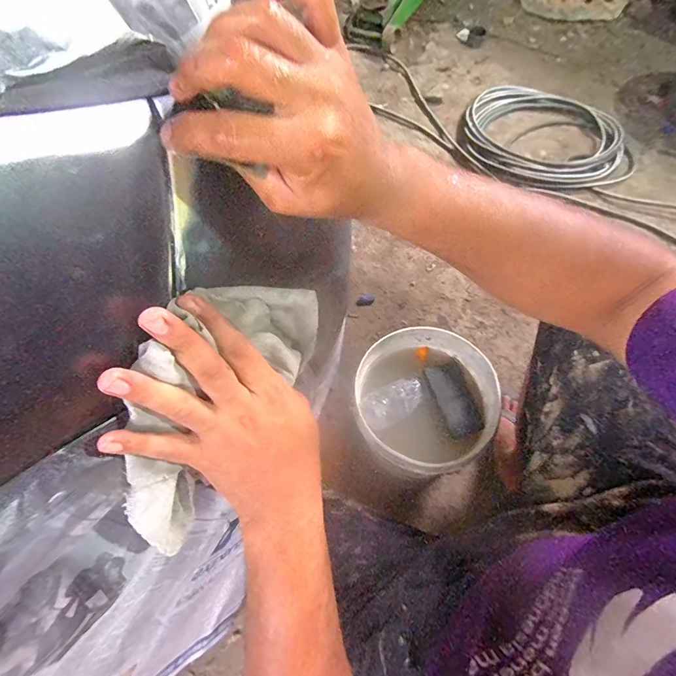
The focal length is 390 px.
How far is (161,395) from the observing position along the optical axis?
0.762 feet

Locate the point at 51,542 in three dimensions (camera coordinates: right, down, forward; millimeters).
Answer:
(-170, 121, 232)

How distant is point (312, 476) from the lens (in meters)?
0.293

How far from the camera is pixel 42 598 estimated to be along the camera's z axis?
271 mm

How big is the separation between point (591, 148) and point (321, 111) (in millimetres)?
1556

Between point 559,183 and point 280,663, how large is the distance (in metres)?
1.396

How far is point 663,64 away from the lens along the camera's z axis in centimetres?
143.9

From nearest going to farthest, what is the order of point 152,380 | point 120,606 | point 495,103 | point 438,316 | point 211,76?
point 211,76 → point 152,380 → point 120,606 → point 438,316 → point 495,103

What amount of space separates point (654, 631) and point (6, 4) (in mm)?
429

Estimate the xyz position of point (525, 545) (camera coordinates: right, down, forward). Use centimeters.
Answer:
(22.5, 25.0, 47.0)

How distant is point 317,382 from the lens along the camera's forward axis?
66.4cm

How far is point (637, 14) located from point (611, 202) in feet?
3.612

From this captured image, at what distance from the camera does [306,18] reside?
0.211 metres

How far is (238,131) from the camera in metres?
0.197

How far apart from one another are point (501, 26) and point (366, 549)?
1.953m

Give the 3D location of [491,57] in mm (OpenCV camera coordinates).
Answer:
(598, -1092, 1525)

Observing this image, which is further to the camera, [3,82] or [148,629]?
[148,629]

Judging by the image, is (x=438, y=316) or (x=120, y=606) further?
(x=438, y=316)

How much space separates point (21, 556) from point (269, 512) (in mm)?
143

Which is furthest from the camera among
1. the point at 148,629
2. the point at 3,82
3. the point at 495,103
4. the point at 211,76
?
the point at 495,103

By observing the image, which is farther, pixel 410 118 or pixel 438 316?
pixel 410 118

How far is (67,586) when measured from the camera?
282mm

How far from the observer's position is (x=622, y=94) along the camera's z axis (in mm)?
1467
